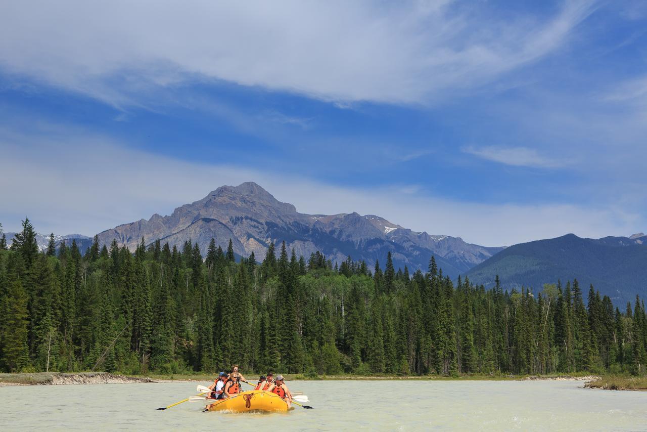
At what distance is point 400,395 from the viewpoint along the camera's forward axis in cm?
6531

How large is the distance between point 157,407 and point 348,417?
52.3ft

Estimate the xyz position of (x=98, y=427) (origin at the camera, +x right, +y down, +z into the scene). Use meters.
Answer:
(-12.52, 11.74, 31.78)

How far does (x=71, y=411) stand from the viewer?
40500mm

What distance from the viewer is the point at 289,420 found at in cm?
3619

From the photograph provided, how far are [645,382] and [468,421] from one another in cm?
5401

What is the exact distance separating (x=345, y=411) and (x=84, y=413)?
1872 cm

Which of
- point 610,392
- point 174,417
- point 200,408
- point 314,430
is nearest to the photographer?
point 314,430

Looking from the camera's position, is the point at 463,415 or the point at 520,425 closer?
the point at 520,425

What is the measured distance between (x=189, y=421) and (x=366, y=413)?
525 inches

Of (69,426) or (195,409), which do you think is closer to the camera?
(69,426)

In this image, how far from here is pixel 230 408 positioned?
4031 cm

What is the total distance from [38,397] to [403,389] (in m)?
46.7

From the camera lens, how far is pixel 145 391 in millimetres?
66188

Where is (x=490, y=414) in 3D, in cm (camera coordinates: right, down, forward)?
(1227, 1461, 4209)

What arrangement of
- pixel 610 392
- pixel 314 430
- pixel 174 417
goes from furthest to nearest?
pixel 610 392
pixel 174 417
pixel 314 430

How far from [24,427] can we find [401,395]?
4353 cm

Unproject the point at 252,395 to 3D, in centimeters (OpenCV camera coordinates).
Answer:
(-477, 1203, 3838)

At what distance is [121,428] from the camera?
31703 millimetres

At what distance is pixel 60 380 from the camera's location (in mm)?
73625

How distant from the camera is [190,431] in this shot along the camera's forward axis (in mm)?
30984

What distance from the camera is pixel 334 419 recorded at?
1483 inches
